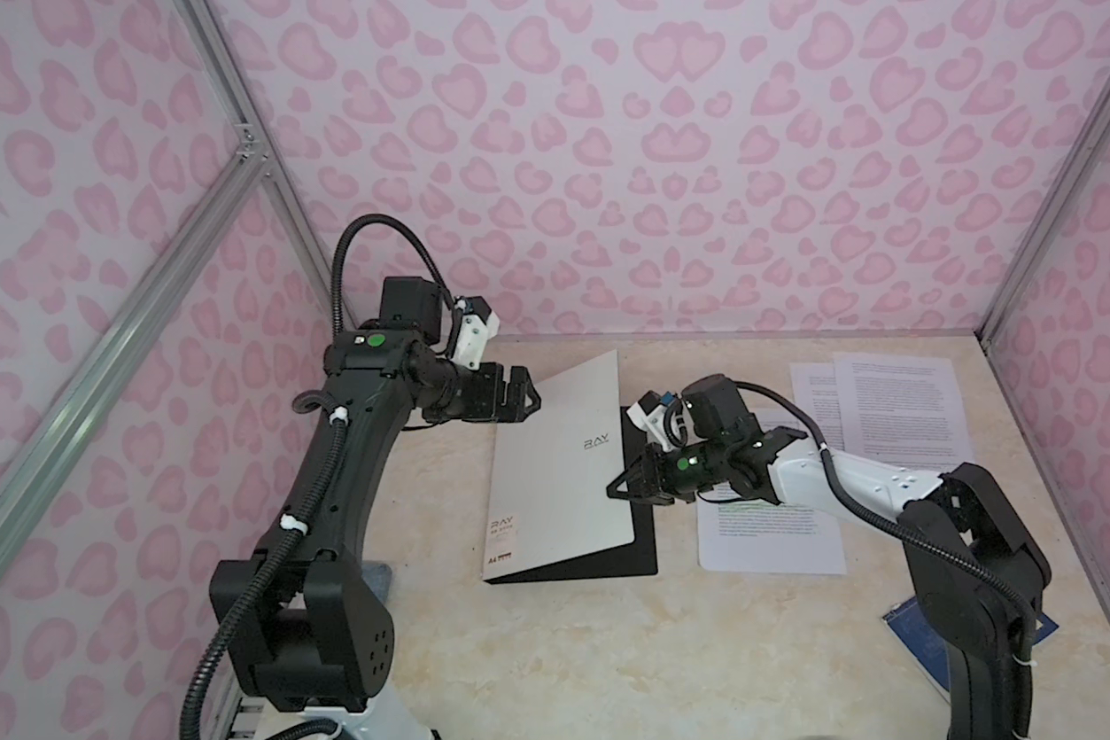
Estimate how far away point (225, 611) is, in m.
0.445
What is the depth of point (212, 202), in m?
0.837
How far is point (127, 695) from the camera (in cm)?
72.7
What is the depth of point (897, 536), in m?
0.506
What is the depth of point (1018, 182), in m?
1.031
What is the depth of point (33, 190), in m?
0.619
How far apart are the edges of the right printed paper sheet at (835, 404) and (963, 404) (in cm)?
21.7
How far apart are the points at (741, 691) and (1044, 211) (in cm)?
87.6
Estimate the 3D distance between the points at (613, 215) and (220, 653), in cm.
83.9
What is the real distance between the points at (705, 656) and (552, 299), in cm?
65.8
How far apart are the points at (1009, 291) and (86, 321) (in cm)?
133.1
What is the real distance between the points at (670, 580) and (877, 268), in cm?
64.8
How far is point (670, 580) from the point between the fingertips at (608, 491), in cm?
16.5
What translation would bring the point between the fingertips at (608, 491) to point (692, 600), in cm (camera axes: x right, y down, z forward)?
11.5, 15.6, 3.5
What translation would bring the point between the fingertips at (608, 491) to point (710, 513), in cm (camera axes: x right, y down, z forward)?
14.9, 5.1, 11.9
